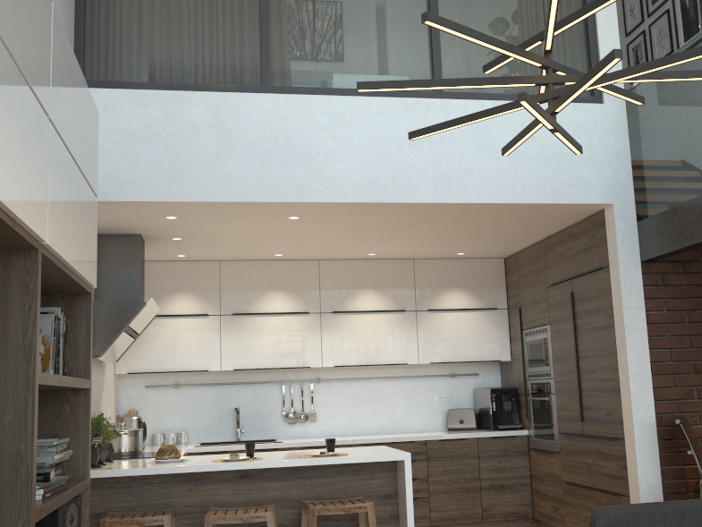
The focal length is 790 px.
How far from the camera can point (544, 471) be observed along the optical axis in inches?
254

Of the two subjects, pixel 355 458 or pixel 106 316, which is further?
pixel 106 316

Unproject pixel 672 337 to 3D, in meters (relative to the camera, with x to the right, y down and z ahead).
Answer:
(2.12, 0.49, 5.18)

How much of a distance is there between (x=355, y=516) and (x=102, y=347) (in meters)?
1.97

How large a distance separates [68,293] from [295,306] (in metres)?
3.68

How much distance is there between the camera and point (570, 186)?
523cm

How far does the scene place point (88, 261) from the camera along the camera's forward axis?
3.17m

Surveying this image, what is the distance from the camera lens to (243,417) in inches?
275

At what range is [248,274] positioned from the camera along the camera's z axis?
6.88 meters

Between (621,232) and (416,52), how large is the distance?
182 centimetres

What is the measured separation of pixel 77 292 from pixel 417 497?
4101 millimetres

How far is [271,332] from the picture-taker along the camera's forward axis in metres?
6.83

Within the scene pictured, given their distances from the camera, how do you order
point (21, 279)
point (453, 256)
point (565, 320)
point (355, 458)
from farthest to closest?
point (453, 256)
point (565, 320)
point (355, 458)
point (21, 279)

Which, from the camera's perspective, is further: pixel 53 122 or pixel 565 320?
pixel 565 320

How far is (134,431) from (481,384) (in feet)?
10.7

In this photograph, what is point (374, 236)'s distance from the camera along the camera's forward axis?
6.08 metres

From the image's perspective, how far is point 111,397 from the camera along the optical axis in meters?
6.38

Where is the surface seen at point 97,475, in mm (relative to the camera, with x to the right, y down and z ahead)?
(-1417, 1187, 4469)

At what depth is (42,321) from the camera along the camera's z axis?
3.02 meters

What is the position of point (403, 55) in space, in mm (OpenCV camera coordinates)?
(350, -1373, 5250)

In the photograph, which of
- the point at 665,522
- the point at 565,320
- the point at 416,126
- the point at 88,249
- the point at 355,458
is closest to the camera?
the point at 88,249

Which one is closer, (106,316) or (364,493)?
(364,493)

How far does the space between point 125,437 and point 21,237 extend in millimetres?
3678
